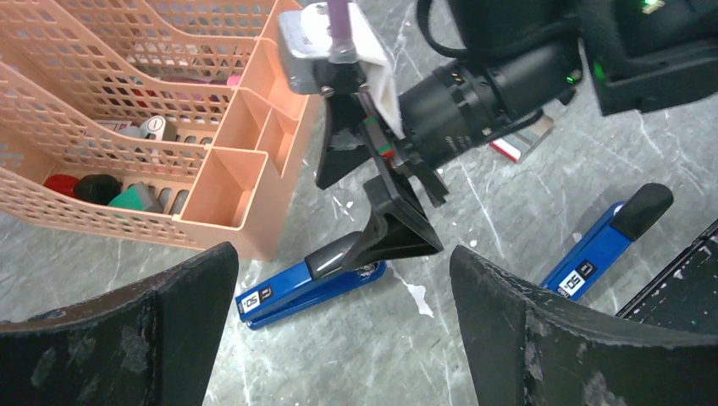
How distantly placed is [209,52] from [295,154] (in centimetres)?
19.5

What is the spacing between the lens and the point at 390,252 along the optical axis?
0.276 m

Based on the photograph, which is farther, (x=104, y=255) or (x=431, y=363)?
(x=104, y=255)

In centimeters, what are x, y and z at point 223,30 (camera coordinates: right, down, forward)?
(-19.4, -25.2, 52.0)

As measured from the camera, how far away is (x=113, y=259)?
0.417m

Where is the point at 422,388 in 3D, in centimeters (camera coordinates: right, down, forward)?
(5.9, 16.6, 32.8)

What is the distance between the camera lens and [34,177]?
17.21 inches

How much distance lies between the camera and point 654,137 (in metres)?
0.421

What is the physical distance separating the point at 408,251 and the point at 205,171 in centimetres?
21.5

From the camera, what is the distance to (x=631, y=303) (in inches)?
13.52

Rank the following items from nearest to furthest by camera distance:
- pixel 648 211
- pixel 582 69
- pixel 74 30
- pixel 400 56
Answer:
pixel 582 69 < pixel 648 211 < pixel 74 30 < pixel 400 56

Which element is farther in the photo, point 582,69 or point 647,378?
point 582,69

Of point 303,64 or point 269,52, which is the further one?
point 269,52

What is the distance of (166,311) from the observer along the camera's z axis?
0.092 meters

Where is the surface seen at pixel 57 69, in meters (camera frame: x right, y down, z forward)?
(-0.355, -0.160, 0.426)

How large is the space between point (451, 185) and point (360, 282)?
0.154 meters

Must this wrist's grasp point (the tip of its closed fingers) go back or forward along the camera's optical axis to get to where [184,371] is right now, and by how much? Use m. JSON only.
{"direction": "back", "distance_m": 0.047}

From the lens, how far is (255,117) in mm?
433

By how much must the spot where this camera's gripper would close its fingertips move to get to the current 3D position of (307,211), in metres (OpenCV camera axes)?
(-0.052, -0.010, 0.271)

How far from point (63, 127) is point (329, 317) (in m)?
0.343

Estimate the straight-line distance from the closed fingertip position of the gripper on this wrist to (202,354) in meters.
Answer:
0.063

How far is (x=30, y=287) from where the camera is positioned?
41.2 cm

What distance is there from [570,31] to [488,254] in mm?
236

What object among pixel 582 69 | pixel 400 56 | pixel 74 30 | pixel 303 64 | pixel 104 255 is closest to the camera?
pixel 303 64

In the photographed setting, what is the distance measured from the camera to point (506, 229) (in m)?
0.389

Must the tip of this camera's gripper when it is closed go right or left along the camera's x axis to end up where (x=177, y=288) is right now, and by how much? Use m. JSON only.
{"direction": "left", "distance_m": 0.042}
